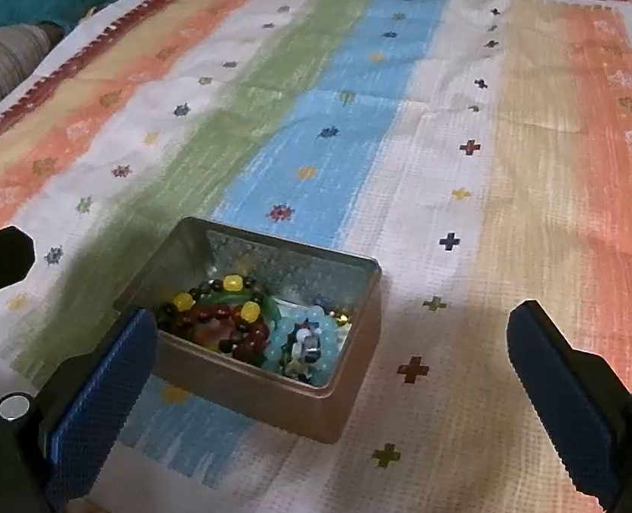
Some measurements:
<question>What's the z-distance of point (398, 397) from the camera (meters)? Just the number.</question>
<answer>0.271</answer>
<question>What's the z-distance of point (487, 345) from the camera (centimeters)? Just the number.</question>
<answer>28.6</answer>
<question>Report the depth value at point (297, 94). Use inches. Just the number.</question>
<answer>19.9</answer>
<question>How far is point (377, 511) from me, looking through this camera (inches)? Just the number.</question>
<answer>8.8</answer>
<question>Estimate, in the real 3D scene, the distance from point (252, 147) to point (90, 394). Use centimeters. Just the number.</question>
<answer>39.7</answer>
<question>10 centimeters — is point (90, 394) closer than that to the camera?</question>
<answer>Yep</answer>
